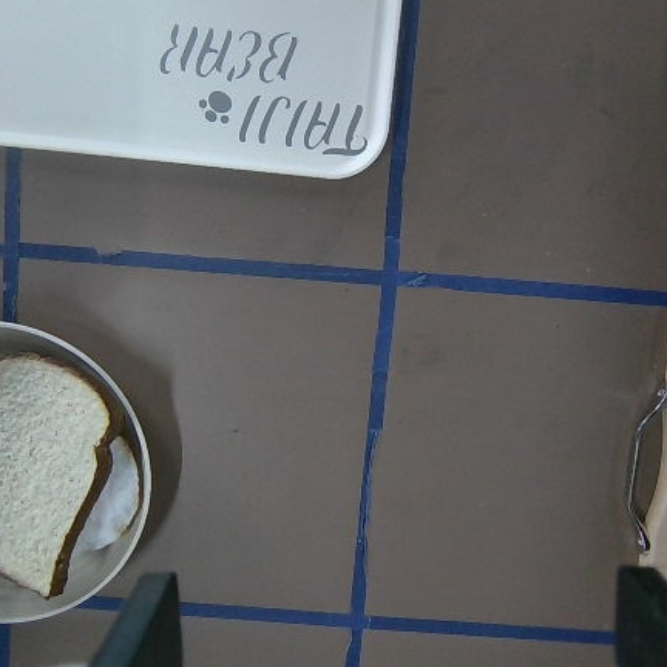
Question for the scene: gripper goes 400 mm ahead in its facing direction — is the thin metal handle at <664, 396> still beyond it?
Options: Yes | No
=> No
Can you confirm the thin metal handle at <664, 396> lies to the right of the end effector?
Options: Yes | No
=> Yes
